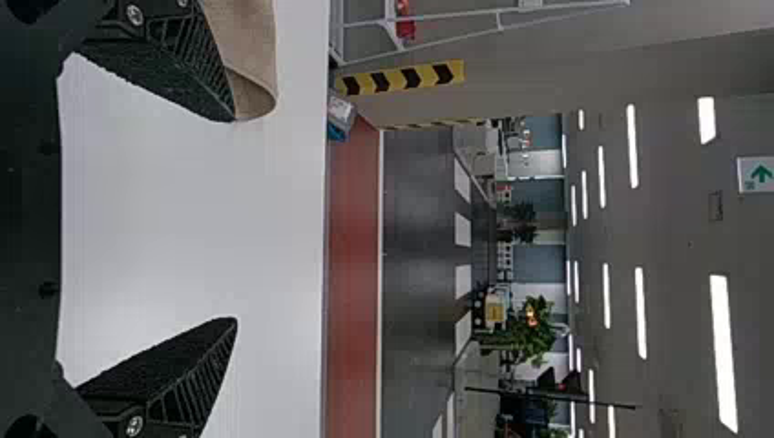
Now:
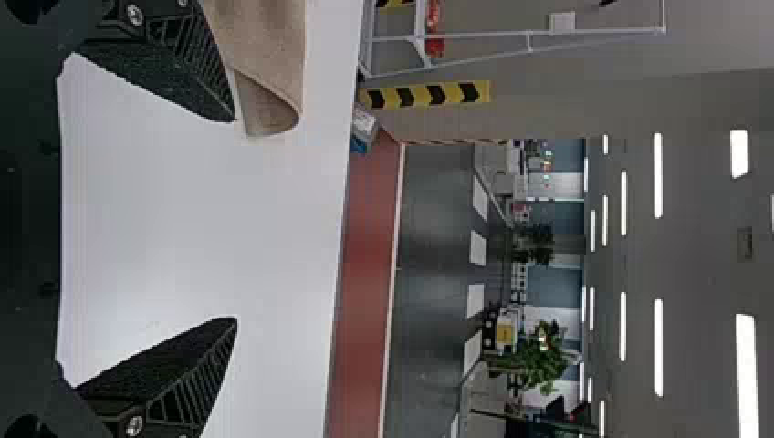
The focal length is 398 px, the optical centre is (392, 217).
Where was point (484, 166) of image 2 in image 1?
[464, 149]
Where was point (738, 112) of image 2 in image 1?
[702, 79]
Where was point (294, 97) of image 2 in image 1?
[268, 81]
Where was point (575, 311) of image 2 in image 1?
[561, 285]
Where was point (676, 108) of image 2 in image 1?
[644, 78]
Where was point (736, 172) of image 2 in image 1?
[704, 138]
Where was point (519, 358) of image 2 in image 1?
[509, 335]
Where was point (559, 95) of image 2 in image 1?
[531, 72]
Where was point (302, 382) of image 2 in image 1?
[296, 356]
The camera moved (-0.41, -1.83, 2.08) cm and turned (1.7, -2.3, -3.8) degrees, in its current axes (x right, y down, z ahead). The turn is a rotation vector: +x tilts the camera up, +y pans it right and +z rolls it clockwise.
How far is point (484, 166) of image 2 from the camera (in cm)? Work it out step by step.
In image 1: (464, 149)
Lens distortion: small
Without the rotation = (464, 149) rotated by (-1.7, 2.3, 3.8) degrees = (484, 166)
Shift in x = 484 - 484 = 0 px, too small to triangulate
Estimated depth ≈ 717.8 cm
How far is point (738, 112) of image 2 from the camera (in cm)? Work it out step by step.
In image 1: (702, 79)
Lens distortion: small
Without the rotation = (702, 79) rotated by (-1.7, 2.3, 3.8) degrees = (734, 110)
Shift in x = 734 - 738 = -4 px, too small to triangulate
Estimated depth ≈ 214.1 cm
